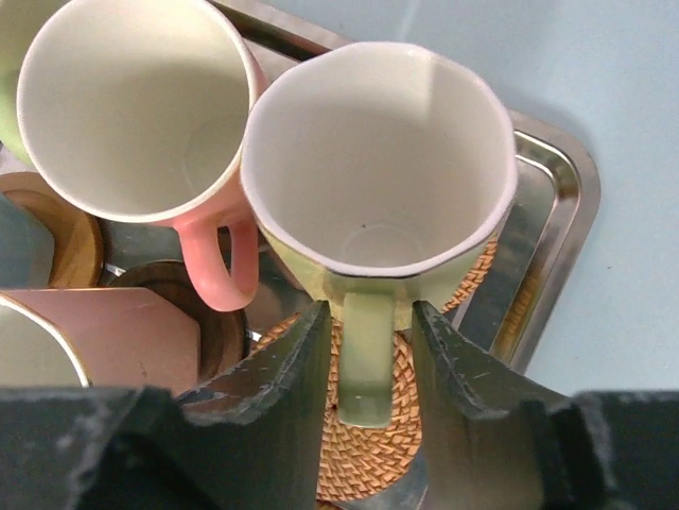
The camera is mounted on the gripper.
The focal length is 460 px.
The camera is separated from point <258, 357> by 98 mm.
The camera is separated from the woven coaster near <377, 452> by 243 mm.
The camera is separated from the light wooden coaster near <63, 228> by 268 mm.
